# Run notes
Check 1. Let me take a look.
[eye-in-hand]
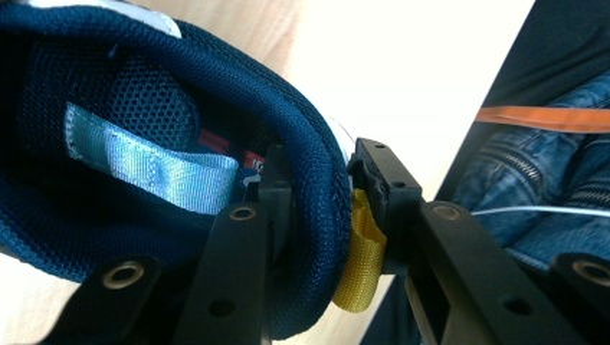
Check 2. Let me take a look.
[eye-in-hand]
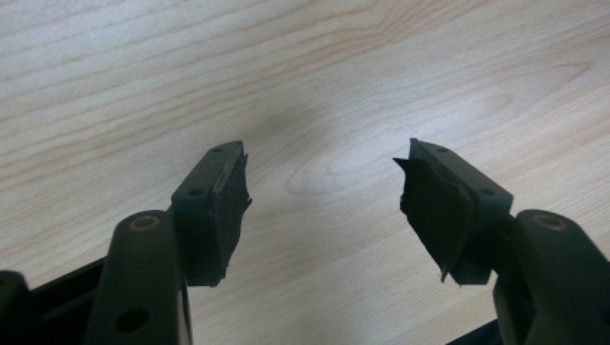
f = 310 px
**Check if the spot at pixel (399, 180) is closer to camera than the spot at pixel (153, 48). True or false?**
false

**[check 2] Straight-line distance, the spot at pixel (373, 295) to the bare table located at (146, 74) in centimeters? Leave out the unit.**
15.8

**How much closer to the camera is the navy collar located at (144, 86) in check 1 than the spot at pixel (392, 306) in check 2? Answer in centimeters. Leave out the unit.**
7.6

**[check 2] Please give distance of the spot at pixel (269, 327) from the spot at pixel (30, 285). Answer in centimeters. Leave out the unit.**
11.3

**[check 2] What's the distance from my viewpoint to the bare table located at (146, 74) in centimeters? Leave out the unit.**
13.2

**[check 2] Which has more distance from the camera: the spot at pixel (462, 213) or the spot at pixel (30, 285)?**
spot at pixel (30, 285)

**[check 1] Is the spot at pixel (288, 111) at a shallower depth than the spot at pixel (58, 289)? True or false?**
true

